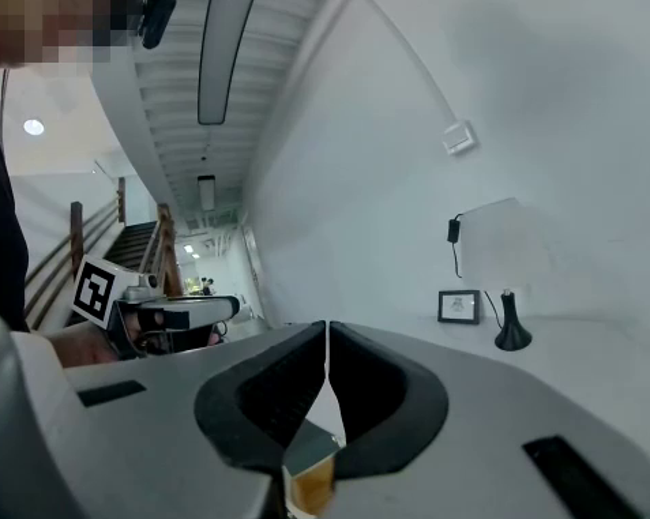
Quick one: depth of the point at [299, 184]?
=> About 145 centimetres from the camera.
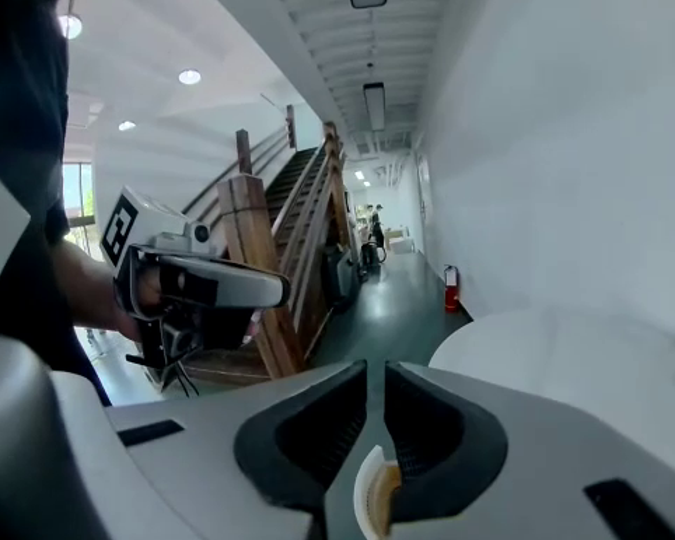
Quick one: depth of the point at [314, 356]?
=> About 169 centimetres from the camera.
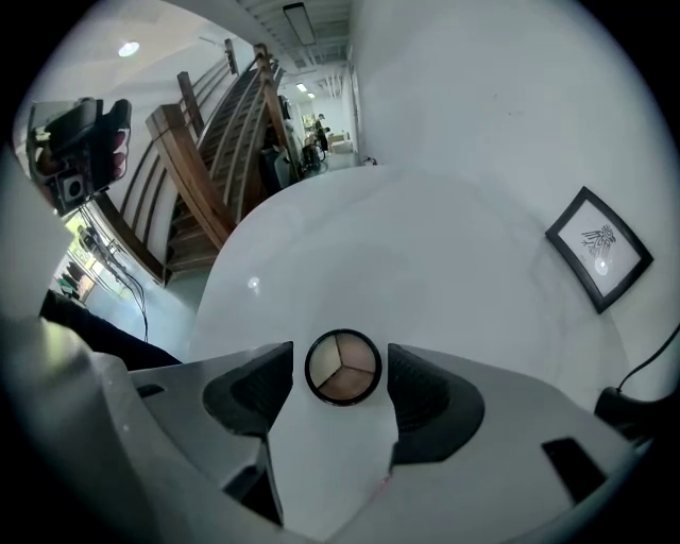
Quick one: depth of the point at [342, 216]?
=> About 25 centimetres from the camera.
